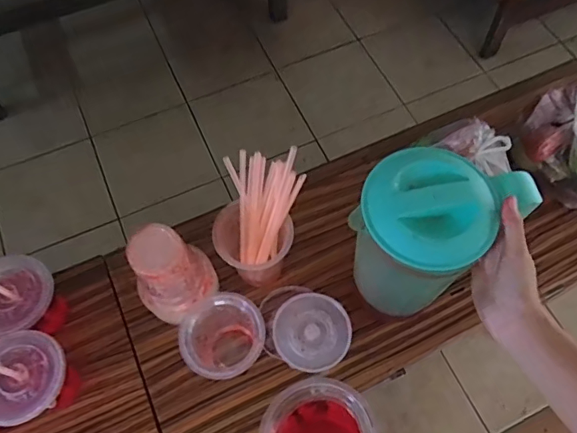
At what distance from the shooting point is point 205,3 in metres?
1.76

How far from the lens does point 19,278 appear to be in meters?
0.59

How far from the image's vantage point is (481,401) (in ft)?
3.78

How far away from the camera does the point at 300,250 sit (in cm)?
67.0

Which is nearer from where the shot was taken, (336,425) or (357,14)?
(336,425)

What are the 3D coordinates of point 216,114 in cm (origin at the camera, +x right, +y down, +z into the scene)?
(-22.6, -32.0, 158.5)

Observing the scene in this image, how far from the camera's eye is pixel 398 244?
0.42 meters

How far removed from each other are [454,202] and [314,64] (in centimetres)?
130.6

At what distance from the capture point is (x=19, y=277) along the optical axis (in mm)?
588

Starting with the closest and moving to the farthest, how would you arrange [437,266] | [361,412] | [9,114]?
1. [361,412]
2. [437,266]
3. [9,114]

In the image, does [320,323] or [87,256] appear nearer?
[320,323]

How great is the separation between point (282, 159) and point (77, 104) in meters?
1.31

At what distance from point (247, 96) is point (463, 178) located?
125.6 cm

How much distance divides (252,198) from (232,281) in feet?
0.47

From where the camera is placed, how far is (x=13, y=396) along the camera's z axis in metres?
0.53

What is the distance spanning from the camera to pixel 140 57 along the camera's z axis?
1697 mm

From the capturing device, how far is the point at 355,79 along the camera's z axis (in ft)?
5.31

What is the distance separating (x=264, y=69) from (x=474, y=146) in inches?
45.92

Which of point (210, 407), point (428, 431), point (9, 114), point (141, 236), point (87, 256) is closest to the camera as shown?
point (141, 236)

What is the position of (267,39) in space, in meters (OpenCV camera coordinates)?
(-0.069, -0.591, 1.681)

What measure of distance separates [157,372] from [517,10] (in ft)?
4.84

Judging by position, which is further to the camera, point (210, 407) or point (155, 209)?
point (155, 209)

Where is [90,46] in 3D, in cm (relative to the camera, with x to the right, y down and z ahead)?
(-66.2, -57.0, 171.4)
